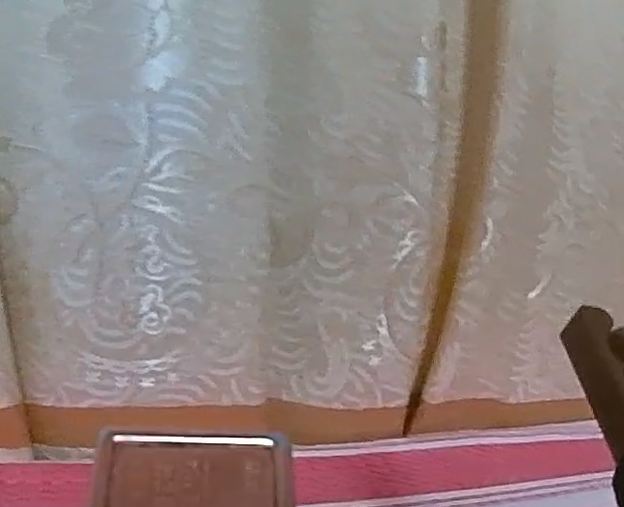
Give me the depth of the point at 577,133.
40 cm
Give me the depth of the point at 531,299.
43 cm
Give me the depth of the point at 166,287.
33 cm
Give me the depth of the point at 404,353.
41 cm
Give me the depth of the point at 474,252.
39 cm
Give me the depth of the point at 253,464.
12 cm
